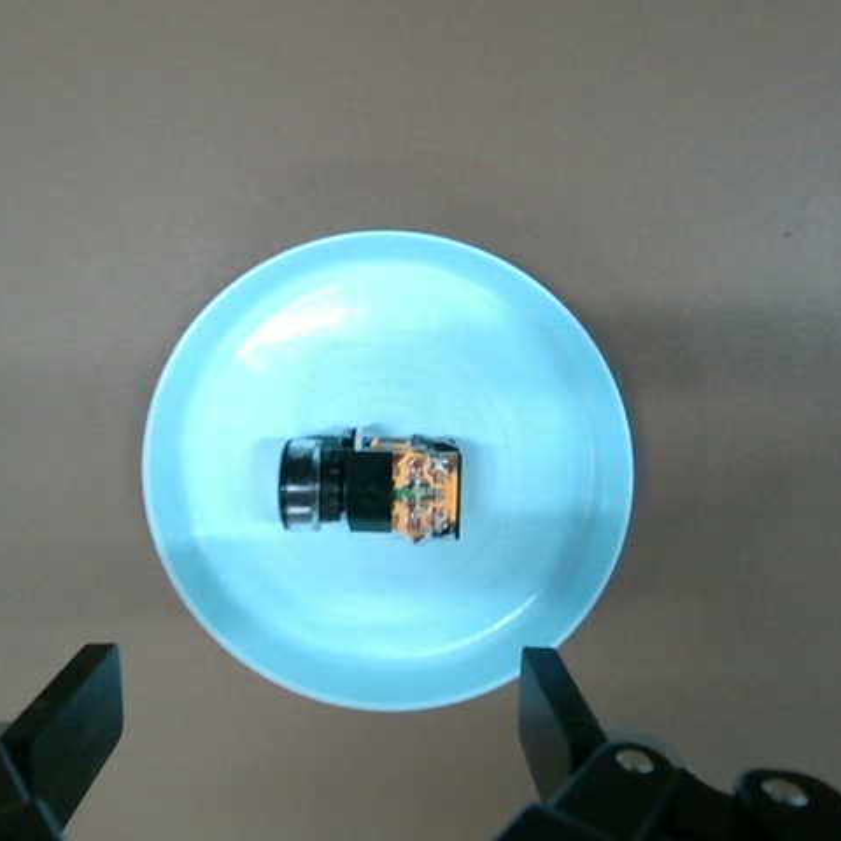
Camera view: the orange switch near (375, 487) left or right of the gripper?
Right.
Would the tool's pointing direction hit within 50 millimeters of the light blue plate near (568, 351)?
No.
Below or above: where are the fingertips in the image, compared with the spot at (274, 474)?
Below.
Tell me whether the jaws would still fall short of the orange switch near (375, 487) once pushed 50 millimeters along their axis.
Yes.
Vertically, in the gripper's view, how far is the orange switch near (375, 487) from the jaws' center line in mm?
Up: 33 millimeters.
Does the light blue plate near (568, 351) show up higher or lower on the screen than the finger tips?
Higher.
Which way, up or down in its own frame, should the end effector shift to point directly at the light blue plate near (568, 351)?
Up.
